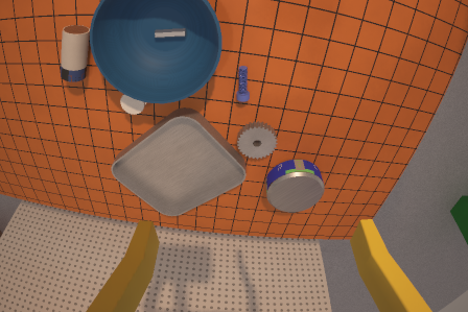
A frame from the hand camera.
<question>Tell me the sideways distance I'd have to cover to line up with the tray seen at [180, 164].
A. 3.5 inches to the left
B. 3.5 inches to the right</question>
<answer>A</answer>
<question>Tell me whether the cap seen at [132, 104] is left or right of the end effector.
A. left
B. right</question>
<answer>A</answer>
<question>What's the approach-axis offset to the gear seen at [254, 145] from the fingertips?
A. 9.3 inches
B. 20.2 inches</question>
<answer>A</answer>
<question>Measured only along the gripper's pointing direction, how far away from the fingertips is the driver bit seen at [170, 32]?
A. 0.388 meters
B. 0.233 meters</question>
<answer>B</answer>
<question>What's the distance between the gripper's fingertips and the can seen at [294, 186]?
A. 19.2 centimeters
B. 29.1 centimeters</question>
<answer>B</answer>
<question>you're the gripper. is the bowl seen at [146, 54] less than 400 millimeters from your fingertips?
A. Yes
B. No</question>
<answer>A</answer>
